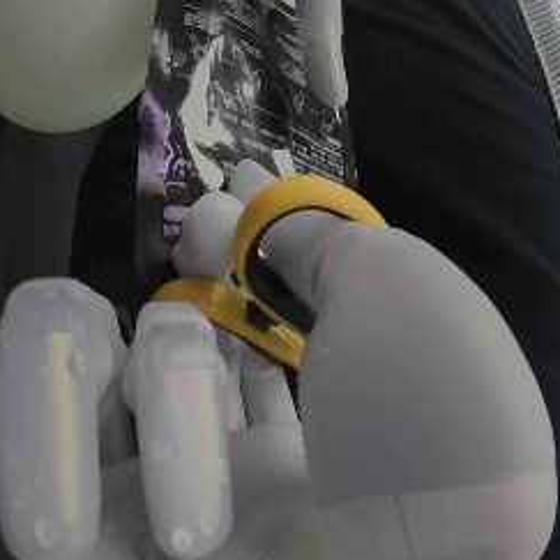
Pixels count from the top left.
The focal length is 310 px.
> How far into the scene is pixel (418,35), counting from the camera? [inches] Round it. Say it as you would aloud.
Thirty-six inches.
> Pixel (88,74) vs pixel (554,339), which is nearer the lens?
Pixel (88,74).
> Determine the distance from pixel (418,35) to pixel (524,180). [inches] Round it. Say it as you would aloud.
Twenty-three inches.
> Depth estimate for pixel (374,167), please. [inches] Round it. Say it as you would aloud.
Thirty-one inches.
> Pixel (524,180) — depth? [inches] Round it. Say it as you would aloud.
Thirty-seven inches.
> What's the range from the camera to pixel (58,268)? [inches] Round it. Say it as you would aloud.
Twelve inches.
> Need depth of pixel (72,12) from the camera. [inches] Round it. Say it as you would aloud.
Five inches.
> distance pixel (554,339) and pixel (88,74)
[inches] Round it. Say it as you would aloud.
Fifty-four inches.
